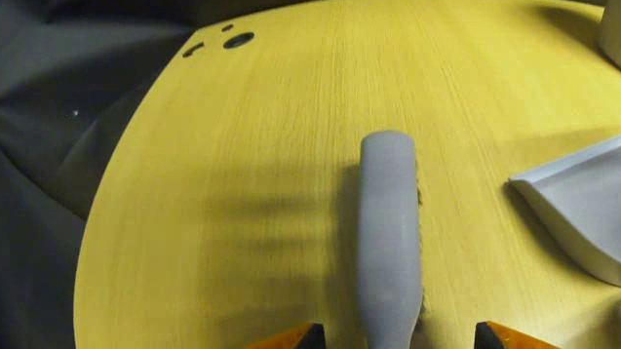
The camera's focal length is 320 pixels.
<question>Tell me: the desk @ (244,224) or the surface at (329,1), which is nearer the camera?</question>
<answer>the desk @ (244,224)</answer>
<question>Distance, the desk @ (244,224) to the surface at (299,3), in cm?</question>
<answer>53.0 cm</answer>
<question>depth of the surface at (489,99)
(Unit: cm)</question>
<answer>27.0 cm</answer>
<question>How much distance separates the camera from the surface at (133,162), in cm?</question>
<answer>37.0 cm</answer>
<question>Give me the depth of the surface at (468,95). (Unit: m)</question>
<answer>0.281 m</answer>
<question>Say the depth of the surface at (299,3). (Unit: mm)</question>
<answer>554 mm</answer>
